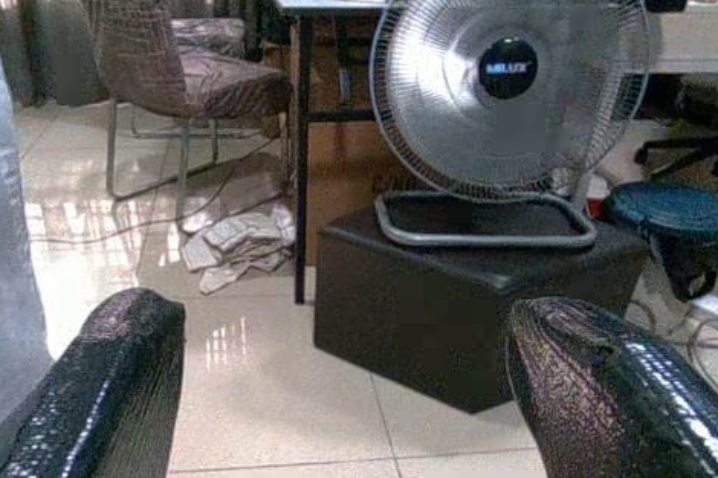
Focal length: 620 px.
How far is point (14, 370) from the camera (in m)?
0.34
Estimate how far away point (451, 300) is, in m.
1.01
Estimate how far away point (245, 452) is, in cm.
103.2
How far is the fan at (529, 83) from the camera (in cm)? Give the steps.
Real size ≈ 41.8 cm
Edges: (371, 81), (643, 86)
Size in the image = √((643 - 371)² + (86 - 81)²) = 272 px
Depth = focal length · real size / size in the image = 620 · 41.8 / 272 = 95.3 cm
